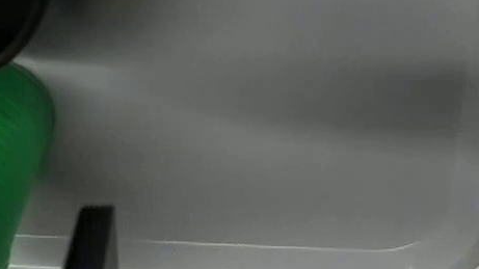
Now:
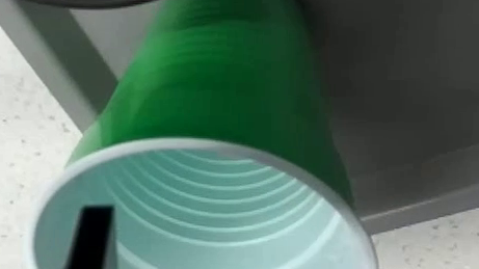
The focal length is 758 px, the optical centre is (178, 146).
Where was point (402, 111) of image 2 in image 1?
[111, 201]
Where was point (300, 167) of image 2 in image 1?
out of view
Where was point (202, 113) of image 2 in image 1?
out of view
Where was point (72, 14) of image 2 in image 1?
out of view
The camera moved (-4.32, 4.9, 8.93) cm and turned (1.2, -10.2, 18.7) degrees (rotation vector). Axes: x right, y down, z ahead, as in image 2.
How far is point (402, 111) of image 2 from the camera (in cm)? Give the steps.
Same point in image 1: (111, 201)
Lens distortion: small
Corrected for the turn = (111, 201) rotated by (-1.2, 10.2, -18.7) degrees = (268, 214)
Shift in x = 268 - 402 = -134 px
Pixels from centre = 268 - 178 = 90 px
Depth = (focal length × move right - pixels from centre × move ahead) / shift = (758 × (-4.32) - 90 × 8.93) / (-134) = (-3274.56 - 803.7) / (-134) = -4078.26 / (-134) = 30.4 cm
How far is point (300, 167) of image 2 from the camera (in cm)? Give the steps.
Same point in image 1: out of view, so can't triangulate
Depth by eye ≈ 17.2 cm
